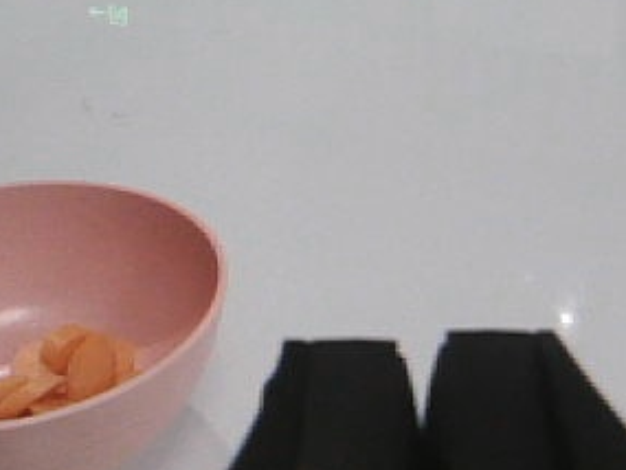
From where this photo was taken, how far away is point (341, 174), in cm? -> 53.3 cm
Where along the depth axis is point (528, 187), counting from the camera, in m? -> 0.524 m
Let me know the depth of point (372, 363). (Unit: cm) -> 11.4 cm
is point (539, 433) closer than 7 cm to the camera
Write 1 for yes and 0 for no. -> 0
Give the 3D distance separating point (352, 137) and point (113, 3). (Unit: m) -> 0.252 m
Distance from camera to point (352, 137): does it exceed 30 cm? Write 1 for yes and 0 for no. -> 1
